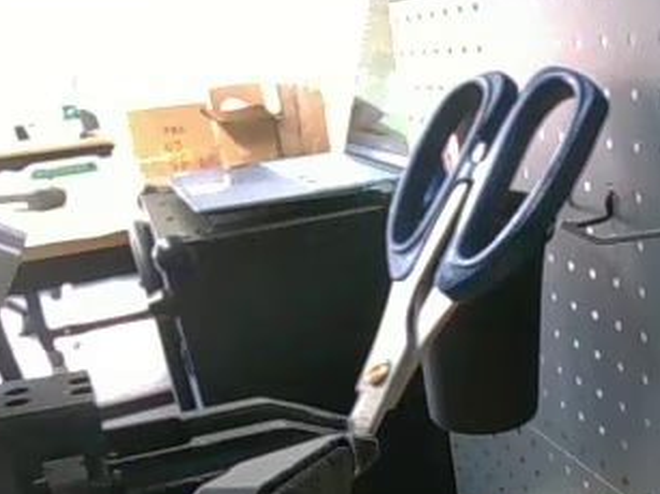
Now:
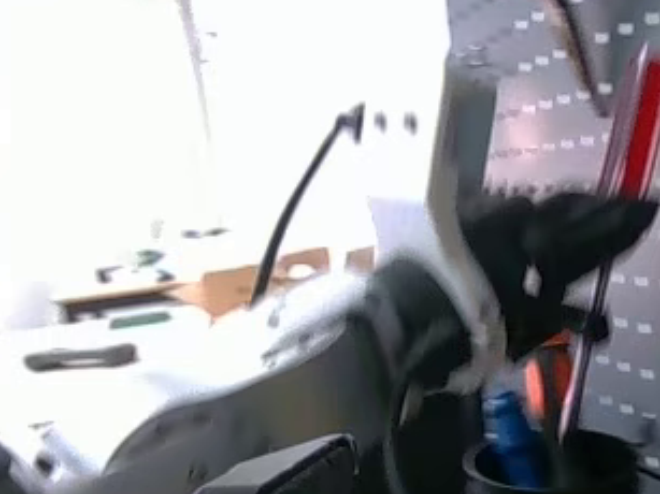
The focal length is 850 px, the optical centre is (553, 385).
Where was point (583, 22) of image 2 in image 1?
out of view
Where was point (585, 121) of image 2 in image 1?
out of view
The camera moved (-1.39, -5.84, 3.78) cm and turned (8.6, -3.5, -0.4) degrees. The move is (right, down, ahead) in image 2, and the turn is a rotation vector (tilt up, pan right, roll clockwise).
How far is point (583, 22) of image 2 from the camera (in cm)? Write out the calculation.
In image 1: out of view, so can't triangulate
Depth by eye ~ 42.1 cm
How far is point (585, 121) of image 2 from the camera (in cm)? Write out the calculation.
In image 1: out of view, so can't triangulate
Depth by eye ~ 43.7 cm
